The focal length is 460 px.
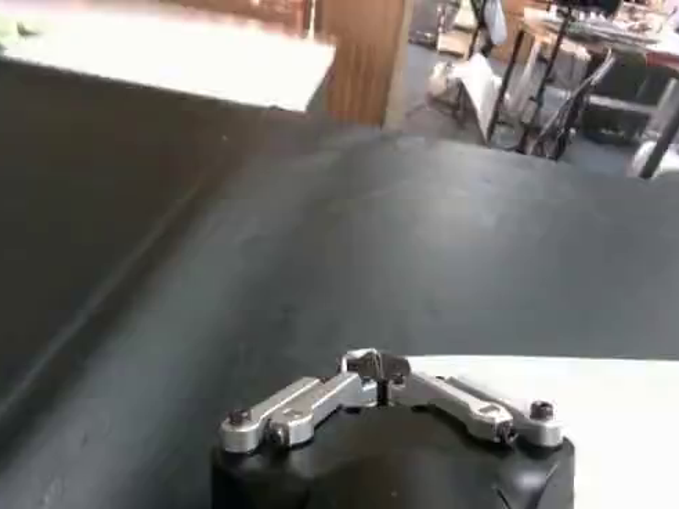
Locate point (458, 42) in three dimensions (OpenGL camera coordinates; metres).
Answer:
(1.429, 2.544, -5.405)

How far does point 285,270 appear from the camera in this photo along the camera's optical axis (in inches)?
11.15

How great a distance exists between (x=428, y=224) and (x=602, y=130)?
161.18 inches

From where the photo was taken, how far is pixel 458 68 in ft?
9.943

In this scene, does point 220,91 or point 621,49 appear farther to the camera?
point 621,49

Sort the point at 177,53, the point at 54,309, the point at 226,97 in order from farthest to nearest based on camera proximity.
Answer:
the point at 177,53
the point at 226,97
the point at 54,309

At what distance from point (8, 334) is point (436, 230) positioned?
0.270 m

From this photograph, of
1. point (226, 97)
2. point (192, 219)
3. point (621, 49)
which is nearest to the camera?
point (192, 219)

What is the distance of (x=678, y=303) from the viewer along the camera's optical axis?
31.5cm

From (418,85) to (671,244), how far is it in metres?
4.083

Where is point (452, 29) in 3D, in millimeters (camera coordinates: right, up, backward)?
(1374, 2714, -5448)

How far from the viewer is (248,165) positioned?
0.395 metres

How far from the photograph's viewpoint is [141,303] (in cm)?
24.3

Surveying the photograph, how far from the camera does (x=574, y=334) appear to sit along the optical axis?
10.71 inches

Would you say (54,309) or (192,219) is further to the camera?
(192,219)

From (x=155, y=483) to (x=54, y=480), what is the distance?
35 millimetres

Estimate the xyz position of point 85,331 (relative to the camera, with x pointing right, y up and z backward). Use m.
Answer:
(-0.122, -0.037, -0.223)

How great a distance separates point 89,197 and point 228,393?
0.196 m

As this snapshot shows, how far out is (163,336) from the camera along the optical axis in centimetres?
22.7

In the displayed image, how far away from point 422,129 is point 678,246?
290.9 centimetres

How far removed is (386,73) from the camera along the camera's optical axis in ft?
3.012

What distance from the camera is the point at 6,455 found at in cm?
17.1

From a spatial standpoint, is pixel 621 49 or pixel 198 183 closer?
pixel 198 183
